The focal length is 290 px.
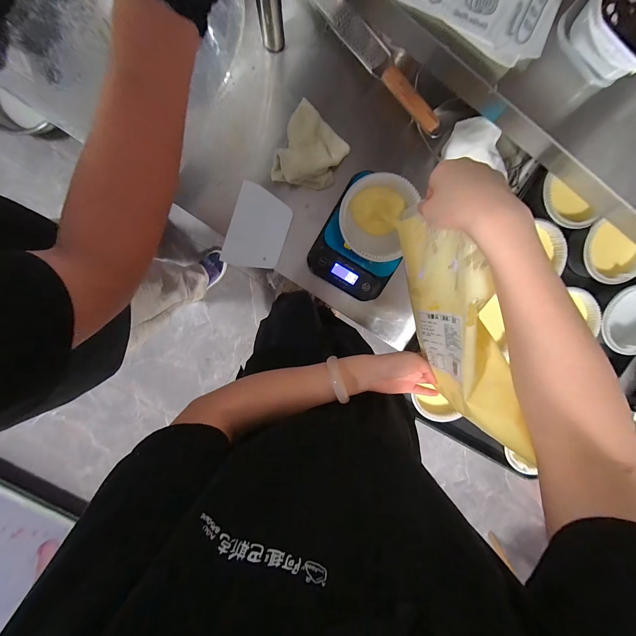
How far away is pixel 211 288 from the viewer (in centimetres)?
128.3

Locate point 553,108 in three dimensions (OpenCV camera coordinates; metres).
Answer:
(0.288, -0.256, 0.353)

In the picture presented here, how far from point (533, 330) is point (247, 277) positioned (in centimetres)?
119.2

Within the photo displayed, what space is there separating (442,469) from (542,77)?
159.0 centimetres

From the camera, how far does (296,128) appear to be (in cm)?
49.4

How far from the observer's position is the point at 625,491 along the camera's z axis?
8.22 inches

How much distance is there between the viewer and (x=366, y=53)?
1.560ft

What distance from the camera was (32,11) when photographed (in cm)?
26.5

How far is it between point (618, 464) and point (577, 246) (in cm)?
48.7

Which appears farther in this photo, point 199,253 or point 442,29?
point 199,253

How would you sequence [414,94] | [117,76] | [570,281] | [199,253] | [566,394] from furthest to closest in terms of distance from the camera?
[199,253]
[570,281]
[414,94]
[566,394]
[117,76]

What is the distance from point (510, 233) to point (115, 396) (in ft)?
5.10

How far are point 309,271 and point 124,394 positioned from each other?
1208 mm

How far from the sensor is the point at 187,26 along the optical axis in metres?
0.23

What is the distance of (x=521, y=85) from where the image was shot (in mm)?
350

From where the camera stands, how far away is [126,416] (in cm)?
129.5

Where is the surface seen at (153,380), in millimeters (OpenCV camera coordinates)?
(-754, 287, 1322)

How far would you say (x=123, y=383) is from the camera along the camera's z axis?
4.258 feet

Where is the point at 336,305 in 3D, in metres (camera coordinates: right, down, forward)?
(0.037, -0.025, 0.577)

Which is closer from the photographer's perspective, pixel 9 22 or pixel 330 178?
pixel 9 22

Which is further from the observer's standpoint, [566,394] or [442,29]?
[442,29]

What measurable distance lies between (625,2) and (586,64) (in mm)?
61

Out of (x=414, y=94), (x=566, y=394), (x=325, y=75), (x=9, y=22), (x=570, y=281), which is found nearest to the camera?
(x=566, y=394)
